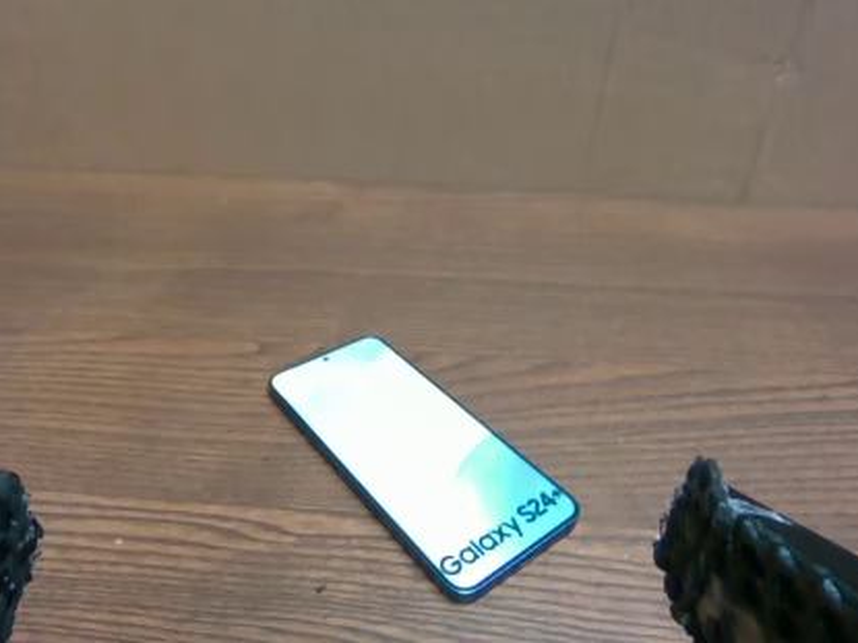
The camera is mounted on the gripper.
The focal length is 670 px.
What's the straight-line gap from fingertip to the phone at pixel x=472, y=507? 0.217 m
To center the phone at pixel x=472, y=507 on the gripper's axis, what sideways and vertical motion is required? right by 0.049 m; down by 0.151 m
